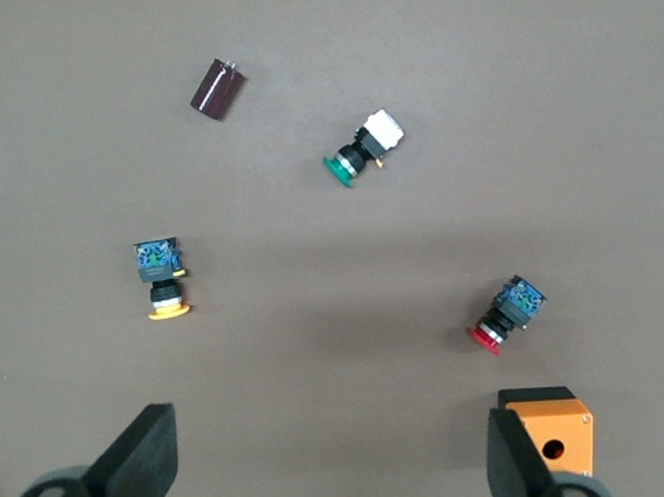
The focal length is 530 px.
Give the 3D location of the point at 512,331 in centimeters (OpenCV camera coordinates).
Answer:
(19.0, 8.8, 55.2)

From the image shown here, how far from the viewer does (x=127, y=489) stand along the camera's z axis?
12.6 cm

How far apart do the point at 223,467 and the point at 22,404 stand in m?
0.225

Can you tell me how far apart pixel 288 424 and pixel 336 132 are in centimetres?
31.6

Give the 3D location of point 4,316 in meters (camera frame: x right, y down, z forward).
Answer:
(-0.341, 0.071, 0.583)

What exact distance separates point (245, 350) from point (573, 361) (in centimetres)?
35.0

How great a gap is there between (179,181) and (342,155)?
0.170 m

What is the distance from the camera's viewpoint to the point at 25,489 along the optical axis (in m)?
0.615

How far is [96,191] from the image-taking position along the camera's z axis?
21.79 inches

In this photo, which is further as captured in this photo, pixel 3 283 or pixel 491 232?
pixel 3 283

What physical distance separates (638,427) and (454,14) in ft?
1.577

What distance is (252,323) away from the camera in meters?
0.568

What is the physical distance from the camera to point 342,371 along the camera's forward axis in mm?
571

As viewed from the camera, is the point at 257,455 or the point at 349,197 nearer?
the point at 349,197

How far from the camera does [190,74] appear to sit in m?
0.526

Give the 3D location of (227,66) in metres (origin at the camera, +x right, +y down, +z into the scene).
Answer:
(-0.097, -0.171, 0.500)

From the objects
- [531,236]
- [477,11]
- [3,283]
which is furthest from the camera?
[3,283]

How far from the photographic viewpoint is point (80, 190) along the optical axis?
554 mm

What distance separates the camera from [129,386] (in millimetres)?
589

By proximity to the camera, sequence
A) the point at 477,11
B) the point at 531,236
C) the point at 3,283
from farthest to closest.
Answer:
the point at 3,283
the point at 531,236
the point at 477,11

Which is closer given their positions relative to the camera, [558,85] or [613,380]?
[558,85]

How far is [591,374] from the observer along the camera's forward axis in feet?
1.821

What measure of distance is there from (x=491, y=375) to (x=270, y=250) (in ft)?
0.882
